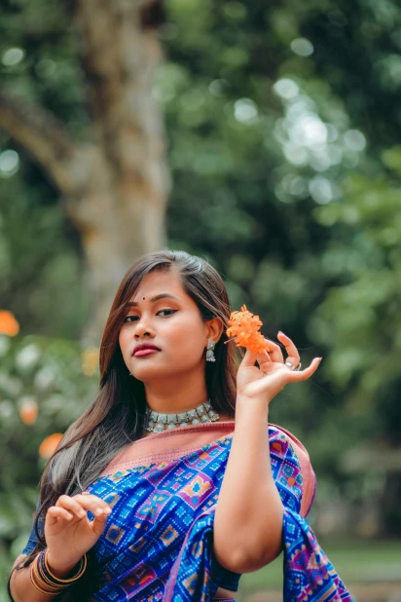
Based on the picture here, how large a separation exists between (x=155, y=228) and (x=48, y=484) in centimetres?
596

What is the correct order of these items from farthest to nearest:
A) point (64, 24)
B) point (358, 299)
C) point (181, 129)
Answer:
point (181, 129)
point (64, 24)
point (358, 299)

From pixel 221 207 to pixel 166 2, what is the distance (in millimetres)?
3101

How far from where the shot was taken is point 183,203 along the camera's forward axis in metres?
13.2

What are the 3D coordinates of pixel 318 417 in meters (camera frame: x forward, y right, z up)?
(17.85, 2.42, -2.38)

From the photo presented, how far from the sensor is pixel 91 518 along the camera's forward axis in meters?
1.79

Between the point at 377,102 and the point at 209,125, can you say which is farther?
the point at 209,125

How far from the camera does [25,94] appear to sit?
10617 millimetres

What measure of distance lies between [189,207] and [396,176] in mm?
4809

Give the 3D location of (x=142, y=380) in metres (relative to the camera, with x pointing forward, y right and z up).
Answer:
(1.96, -0.13, -0.18)

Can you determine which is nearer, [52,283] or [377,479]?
[52,283]

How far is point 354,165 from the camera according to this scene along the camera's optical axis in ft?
40.2

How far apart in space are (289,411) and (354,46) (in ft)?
38.1

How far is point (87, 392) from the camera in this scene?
5.41 meters

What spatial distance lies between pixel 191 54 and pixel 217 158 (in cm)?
204

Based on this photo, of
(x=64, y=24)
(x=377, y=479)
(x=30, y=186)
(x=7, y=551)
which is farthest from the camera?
(x=377, y=479)

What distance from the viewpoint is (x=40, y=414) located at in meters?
5.30

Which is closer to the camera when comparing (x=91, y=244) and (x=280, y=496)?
(x=280, y=496)

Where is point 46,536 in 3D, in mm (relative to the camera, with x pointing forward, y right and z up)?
(1766, -314, -479)

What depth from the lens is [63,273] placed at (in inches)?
600

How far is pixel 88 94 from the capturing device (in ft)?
25.4

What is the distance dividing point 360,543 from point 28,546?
26.6 m

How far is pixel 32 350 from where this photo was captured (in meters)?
5.50
